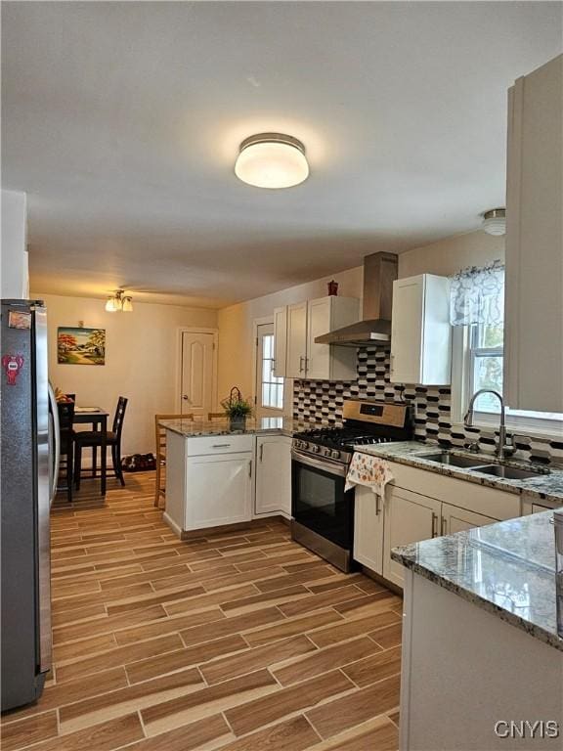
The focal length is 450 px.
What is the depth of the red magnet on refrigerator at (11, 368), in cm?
182.3
